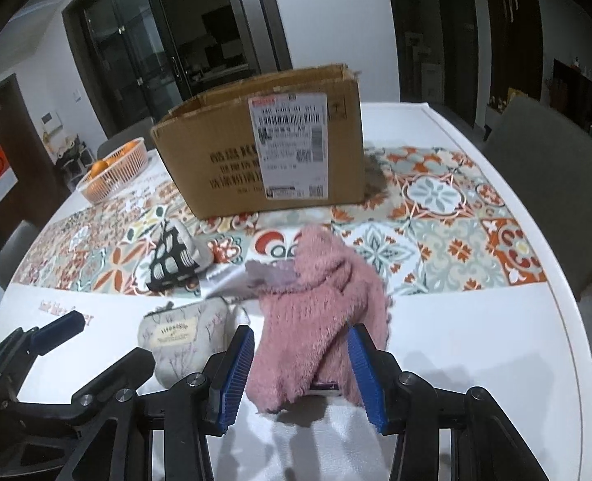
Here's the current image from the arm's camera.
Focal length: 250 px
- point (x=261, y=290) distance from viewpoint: 209 mm.
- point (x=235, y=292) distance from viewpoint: 221 mm.
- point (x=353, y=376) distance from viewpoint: 152 mm.
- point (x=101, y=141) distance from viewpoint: 1566 mm.
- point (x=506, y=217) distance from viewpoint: 238 mm.
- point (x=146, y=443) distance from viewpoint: 50 mm.
